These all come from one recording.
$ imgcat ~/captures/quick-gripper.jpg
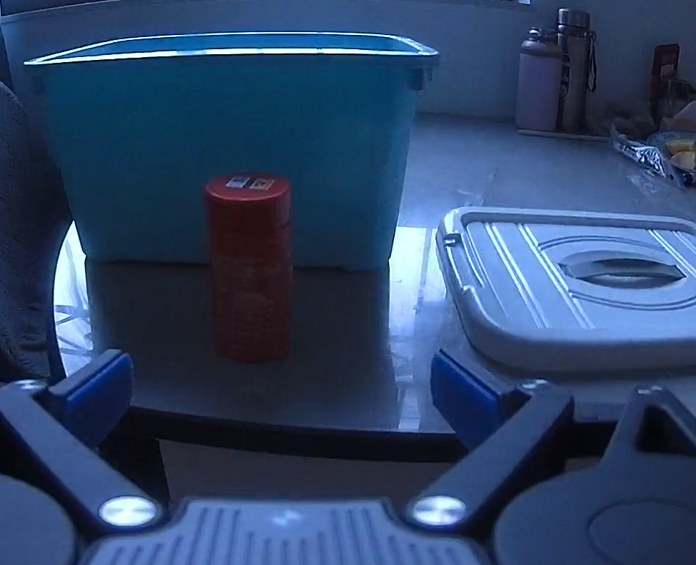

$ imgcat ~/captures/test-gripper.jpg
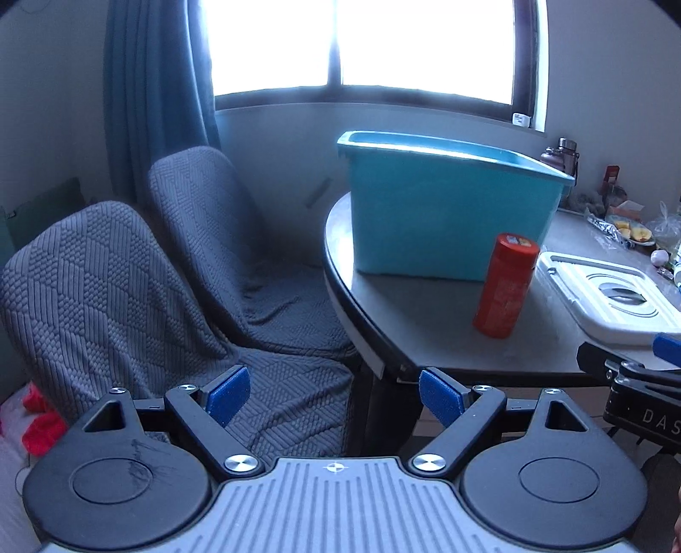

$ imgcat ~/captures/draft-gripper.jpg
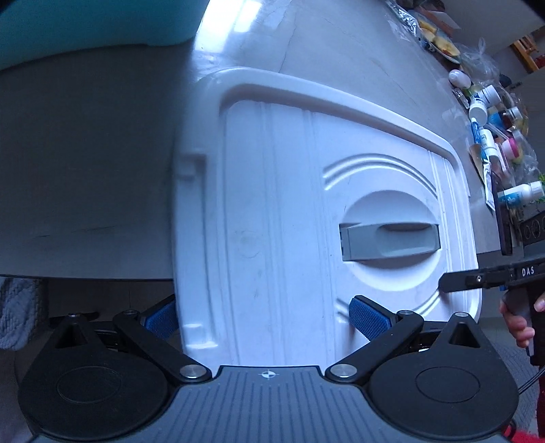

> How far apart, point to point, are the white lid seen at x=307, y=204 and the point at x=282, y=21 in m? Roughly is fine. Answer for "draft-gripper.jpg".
0.20
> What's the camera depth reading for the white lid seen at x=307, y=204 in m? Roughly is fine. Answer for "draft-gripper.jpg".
0.14
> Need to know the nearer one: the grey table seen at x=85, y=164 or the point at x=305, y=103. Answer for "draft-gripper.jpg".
grey table seen at x=85, y=164
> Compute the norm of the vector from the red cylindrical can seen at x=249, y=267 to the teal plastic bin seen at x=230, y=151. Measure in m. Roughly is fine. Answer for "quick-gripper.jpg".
0.11
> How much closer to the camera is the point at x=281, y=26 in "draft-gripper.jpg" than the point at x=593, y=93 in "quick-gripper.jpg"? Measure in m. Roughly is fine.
0.78
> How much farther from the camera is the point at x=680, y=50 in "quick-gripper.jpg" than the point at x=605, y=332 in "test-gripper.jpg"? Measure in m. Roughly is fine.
0.59
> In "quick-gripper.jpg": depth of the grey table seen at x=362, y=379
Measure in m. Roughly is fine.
0.32
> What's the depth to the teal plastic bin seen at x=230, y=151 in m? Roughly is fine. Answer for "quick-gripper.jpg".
0.37
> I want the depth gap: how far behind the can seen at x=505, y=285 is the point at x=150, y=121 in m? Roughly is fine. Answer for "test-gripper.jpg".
0.50
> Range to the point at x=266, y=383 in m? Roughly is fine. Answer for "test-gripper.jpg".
0.66
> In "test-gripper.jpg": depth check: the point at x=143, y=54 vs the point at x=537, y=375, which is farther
point at x=143, y=54
